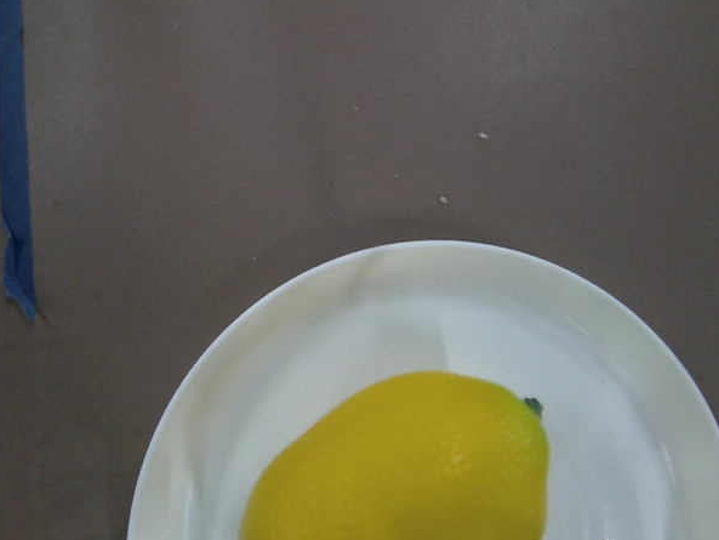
(1) What's the distance to the spot at [101, 95] from the camera position?
A: 919 millimetres B: 196 millimetres C: 91 millimetres D: 425 millimetres
Solution: B
(2) Out of the plate @ [367, 305] and the lemon @ [403, 472], which is closer in?
A: the plate B: the lemon
Solution: B
(3) What distance is there between the spot at [147, 305] and the plate @ [367, 305]?
A: 75 millimetres B: 44 millimetres
Solution: A
(4) What's the distance between the spot at [101, 95] and the lemon @ [403, 472]?
A: 161 millimetres B: 292 millimetres
Solution: A
(5) What is the true 3D distance from the spot at [600, 219] to the spot at [582, 378]?
A: 147 millimetres B: 36 millimetres C: 57 millimetres D: 92 millimetres
Solution: C
